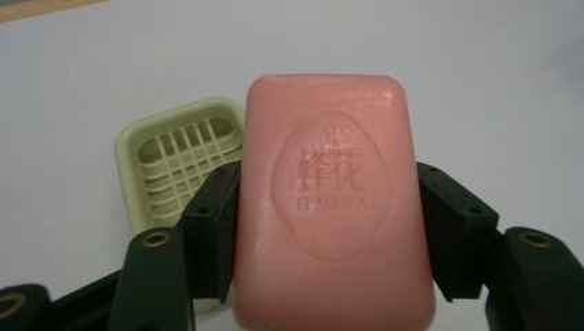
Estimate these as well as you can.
Does the camera see the pale green soap dish seen at 175,162 from a shorter distance than the surface at 234,199? Reply YES or NO. NO
What distance is the surface at 349,113 from the camera at? In millimetres, please. No need to be exact. 79 mm
Could you estimate how far the surface at 464,58 is from the camera? In millimetres, please. No need to be exact. 286 mm
